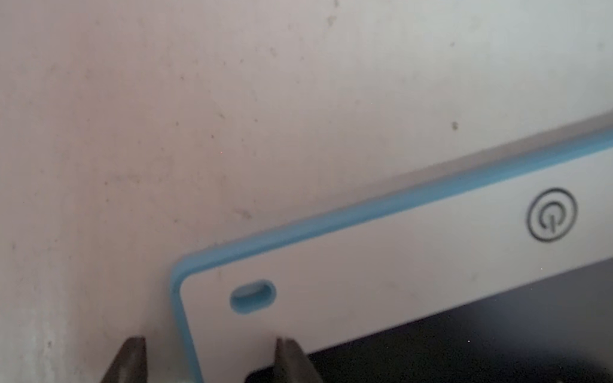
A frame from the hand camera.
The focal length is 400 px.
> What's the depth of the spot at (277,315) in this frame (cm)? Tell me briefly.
Measured from the camera, the spot at (277,315) is 9.9 centimetres away.
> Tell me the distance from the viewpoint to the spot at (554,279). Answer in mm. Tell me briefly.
The spot at (554,279) is at a depth of 121 millimetres.
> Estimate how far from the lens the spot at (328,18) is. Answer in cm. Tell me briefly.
From the lens, the spot at (328,18) is about 8.8 centimetres away.
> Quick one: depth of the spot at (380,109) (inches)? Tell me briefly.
The spot at (380,109) lies at roughly 3.9 inches from the camera.
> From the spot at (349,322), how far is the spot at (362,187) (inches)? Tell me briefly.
Taking depth into account, the spot at (349,322) and the spot at (362,187) are 1.2 inches apart.
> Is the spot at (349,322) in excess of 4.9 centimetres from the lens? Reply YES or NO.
YES.
